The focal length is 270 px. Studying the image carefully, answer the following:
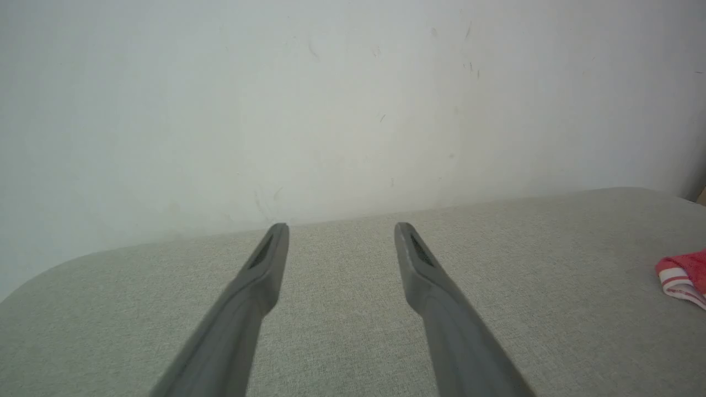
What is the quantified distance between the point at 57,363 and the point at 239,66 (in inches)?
15.32

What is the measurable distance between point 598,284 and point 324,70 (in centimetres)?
43.6

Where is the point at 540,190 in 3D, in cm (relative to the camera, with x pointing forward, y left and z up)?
(65.6, -46.3, 0.1)

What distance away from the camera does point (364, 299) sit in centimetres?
24.4

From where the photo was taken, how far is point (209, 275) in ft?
0.96

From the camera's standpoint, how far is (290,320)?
22.8 cm

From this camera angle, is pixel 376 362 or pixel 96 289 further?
pixel 96 289

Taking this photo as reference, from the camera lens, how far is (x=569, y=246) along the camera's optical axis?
0.30 metres

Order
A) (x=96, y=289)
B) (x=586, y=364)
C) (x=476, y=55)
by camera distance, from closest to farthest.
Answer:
(x=586, y=364)
(x=96, y=289)
(x=476, y=55)

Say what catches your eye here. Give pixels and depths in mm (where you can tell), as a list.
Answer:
- garment (681,273)
- white wall (331,111): 464 mm

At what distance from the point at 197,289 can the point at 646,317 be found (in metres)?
0.41

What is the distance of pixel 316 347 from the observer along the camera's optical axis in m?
0.20

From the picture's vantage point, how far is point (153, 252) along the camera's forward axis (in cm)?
35.1

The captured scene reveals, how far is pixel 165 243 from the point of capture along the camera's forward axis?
36.8 cm

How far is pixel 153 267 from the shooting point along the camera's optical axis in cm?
31.6

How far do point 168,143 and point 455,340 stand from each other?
49.8 centimetres

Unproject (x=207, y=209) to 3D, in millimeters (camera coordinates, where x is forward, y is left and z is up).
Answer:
(494, 261, -35)

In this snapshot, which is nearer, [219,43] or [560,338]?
[560,338]
